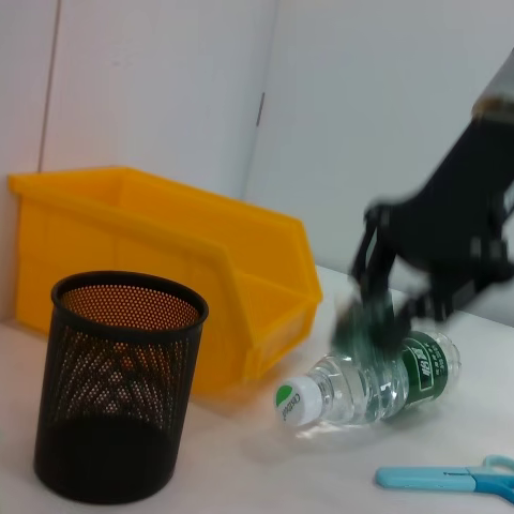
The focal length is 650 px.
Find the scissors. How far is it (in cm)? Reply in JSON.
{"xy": [465, 478], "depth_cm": 43.5}
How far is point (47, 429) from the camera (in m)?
0.344
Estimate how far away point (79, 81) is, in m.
0.524
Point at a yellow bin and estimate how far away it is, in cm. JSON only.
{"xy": [155, 258], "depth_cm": 45.3}
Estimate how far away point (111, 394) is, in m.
0.329
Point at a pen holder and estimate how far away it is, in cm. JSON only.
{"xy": [117, 402], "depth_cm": 33.2}
